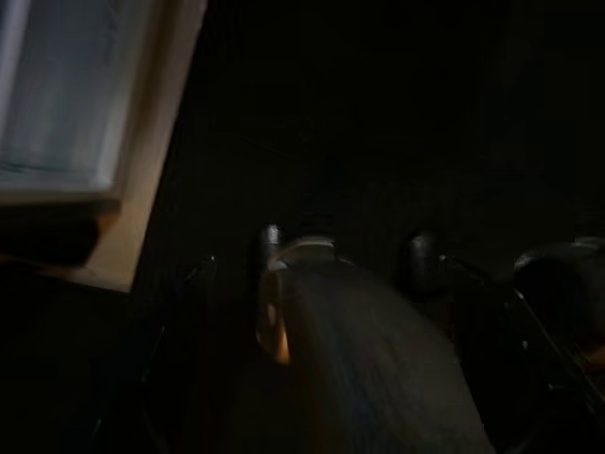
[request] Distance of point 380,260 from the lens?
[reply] About 63.7 cm
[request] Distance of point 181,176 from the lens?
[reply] About 57.6 cm
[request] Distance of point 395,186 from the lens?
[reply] About 63.3 cm
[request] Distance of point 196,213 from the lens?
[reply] About 58.6 cm
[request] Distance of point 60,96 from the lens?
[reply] About 37.4 cm
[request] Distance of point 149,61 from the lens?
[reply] About 54.3 cm
